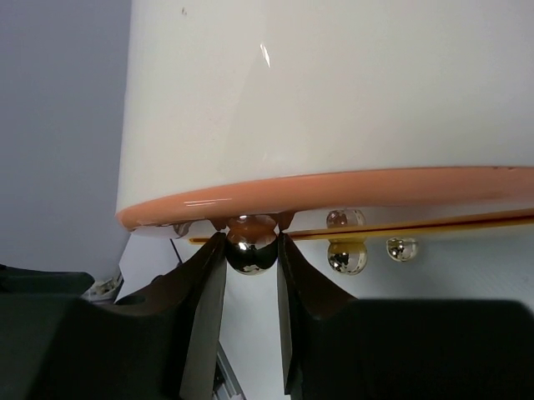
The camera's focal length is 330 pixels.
Distance from the claw tips to the small metal knob at column 252, row 237 is estimated at 2.4 cm.
